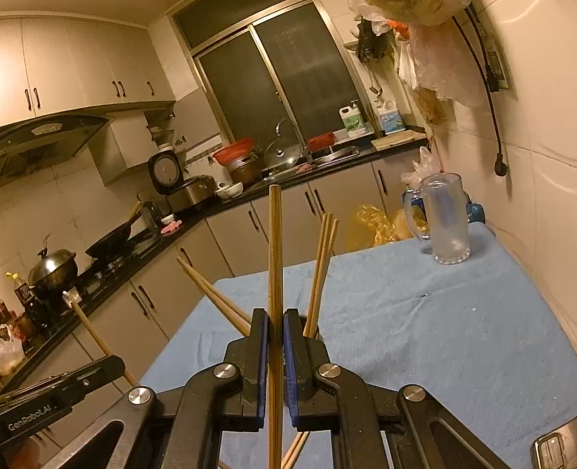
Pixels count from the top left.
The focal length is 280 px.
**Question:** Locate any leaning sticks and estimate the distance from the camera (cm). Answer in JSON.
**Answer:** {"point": [321, 267], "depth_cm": 26.5}

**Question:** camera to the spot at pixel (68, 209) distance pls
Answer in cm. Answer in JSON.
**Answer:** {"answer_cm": 124.8}

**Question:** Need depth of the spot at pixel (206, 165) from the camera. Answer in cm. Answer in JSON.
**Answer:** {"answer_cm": 211.9}

